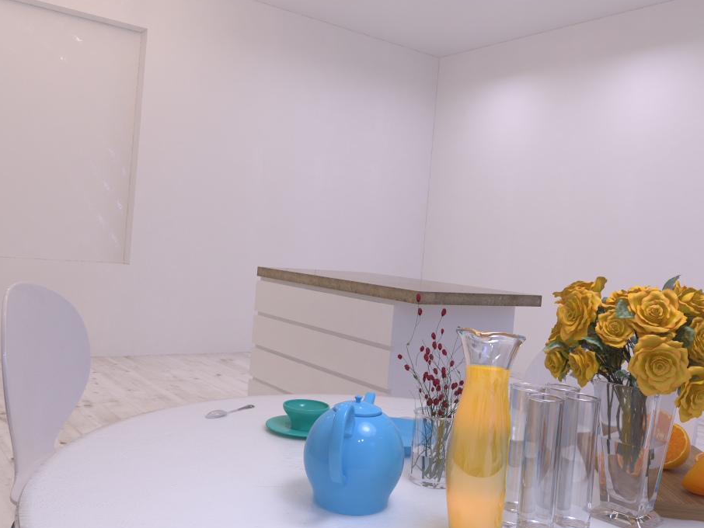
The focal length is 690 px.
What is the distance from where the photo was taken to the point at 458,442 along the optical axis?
32.1 inches

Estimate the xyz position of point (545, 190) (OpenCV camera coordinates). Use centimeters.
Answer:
(162, -62, 576)

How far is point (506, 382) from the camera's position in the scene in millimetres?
836

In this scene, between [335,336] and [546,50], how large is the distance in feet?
13.4

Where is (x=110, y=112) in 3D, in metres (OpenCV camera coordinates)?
(-1.82, -1.14, 5.19)

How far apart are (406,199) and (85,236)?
3021 millimetres

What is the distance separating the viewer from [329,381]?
277 cm

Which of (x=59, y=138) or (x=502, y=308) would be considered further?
(x=59, y=138)

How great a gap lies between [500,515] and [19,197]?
190 inches

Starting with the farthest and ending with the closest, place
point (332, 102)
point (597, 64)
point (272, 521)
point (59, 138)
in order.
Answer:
point (332, 102), point (597, 64), point (59, 138), point (272, 521)

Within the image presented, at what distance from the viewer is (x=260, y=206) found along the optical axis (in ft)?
19.1

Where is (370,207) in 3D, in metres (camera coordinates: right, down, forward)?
(0.17, -0.53, 6.51)

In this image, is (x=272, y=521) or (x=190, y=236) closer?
(x=272, y=521)

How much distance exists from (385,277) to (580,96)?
318 centimetres

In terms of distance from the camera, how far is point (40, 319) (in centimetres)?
159

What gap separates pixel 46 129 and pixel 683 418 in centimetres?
495

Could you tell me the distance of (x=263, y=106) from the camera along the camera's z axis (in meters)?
5.78

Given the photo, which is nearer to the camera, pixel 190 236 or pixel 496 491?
pixel 496 491

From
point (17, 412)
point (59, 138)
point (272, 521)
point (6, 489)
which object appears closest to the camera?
point (272, 521)

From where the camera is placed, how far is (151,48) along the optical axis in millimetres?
5191

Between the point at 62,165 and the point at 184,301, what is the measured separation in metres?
1.36

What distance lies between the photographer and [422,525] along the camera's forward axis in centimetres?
90

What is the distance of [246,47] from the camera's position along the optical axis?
5.65 m
